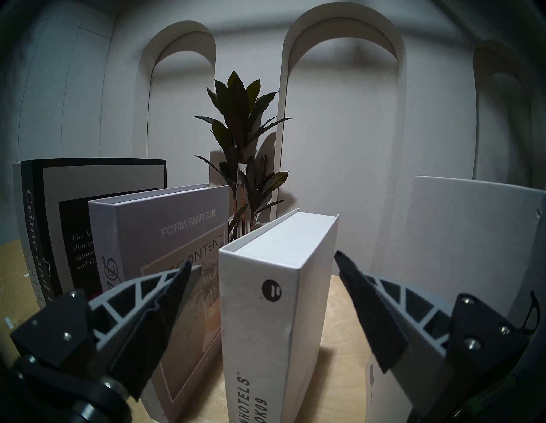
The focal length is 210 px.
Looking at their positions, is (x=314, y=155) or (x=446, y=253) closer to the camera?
(x=446, y=253)

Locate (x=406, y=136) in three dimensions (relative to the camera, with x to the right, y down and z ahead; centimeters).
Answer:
(83.1, -46.2, 116.9)

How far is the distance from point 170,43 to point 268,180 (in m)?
1.614

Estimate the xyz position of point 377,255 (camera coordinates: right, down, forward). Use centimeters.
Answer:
(78.3, 31.2, 146.2)

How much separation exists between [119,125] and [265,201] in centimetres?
149.9

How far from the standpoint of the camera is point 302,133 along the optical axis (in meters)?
1.507

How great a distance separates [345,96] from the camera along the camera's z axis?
1.382 metres

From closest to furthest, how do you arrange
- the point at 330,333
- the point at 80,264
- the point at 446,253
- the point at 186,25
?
the point at 446,253 < the point at 80,264 < the point at 330,333 < the point at 186,25

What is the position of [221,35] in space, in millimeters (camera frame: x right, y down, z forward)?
(-353, -1290, 1324)

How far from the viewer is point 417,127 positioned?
1.141 metres

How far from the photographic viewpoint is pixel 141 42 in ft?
4.823

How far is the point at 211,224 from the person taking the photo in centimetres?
23.2

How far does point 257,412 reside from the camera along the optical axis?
5.07 inches

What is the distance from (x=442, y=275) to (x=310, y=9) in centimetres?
174.7

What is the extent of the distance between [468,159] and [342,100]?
2.987 ft

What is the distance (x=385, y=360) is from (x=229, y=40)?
71.87 inches

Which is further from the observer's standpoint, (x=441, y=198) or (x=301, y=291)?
(x=441, y=198)

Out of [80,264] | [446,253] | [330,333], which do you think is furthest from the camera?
[330,333]

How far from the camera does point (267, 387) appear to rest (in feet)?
0.391

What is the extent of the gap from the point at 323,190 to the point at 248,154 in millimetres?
608

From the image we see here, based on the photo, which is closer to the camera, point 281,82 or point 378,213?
point 281,82

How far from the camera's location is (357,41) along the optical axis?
4.207 feet

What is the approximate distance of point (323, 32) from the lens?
1.328m
